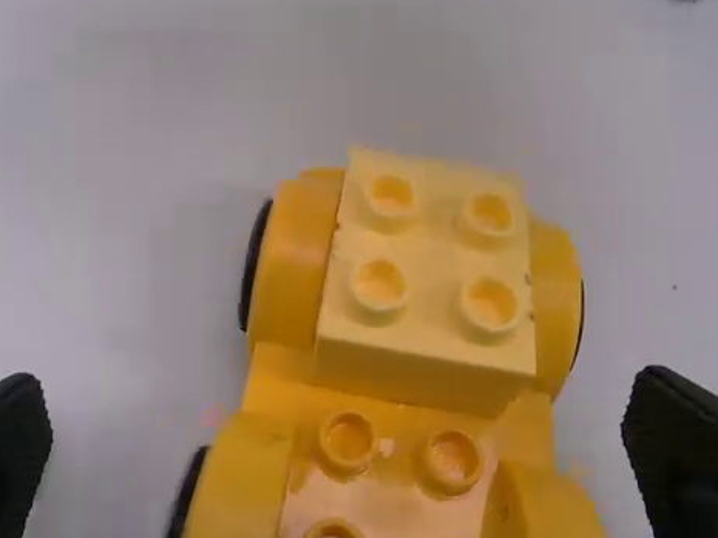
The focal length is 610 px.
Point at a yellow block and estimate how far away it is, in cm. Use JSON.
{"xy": [426, 325], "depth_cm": 8.7}
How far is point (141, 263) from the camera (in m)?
0.13
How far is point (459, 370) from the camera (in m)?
0.09
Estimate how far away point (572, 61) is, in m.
0.19
